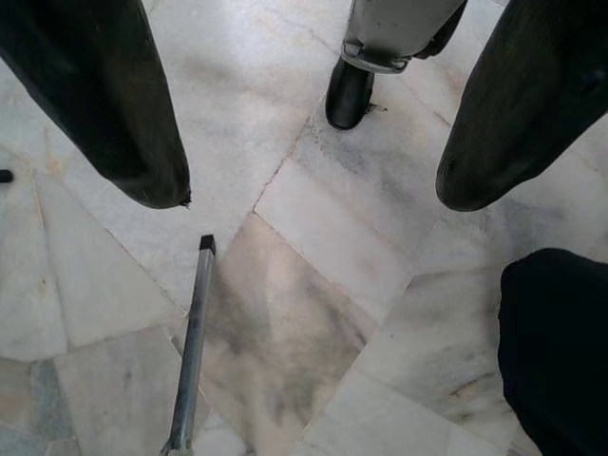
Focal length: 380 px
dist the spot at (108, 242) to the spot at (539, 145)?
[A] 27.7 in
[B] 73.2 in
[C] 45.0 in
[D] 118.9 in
[A]
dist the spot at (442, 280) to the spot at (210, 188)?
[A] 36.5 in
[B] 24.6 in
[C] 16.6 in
[C]
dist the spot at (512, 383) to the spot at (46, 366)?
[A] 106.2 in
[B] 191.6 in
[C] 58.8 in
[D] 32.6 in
[D]
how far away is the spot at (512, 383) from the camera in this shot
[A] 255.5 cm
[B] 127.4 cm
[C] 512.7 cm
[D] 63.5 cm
[D]
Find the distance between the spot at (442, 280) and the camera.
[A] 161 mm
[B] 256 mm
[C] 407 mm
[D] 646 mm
[D]
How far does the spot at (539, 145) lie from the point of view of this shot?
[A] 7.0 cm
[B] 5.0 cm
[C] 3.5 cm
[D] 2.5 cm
[A]
